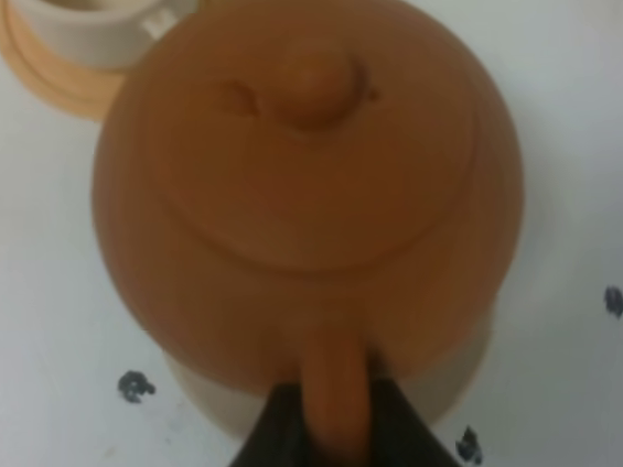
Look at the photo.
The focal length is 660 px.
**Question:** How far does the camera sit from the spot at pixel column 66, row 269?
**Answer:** approximately 0.207 meters

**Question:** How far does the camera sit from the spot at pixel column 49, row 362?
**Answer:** approximately 0.202 meters

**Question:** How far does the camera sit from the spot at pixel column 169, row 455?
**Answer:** approximately 0.203 meters

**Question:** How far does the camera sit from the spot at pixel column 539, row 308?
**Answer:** approximately 0.228 meters

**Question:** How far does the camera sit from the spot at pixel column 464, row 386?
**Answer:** approximately 0.207 meters

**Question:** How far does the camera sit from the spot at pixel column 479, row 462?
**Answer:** approximately 0.217 meters

